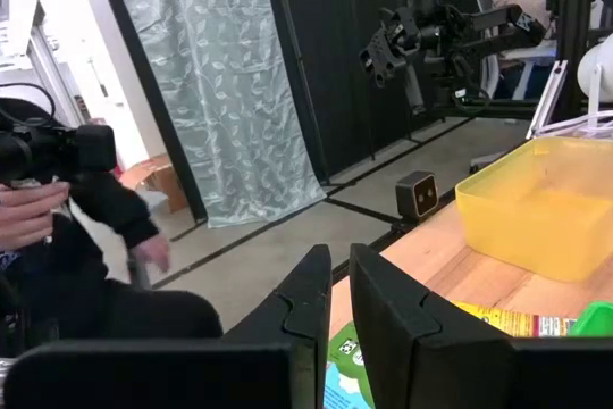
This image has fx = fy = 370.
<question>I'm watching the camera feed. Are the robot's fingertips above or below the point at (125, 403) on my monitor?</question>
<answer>above</answer>
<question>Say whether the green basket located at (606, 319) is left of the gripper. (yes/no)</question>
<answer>no</answer>
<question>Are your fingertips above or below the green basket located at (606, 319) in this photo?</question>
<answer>above</answer>
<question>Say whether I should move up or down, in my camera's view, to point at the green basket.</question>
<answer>down</answer>
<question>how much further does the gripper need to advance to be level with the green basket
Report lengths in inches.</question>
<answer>3.3 in</answer>
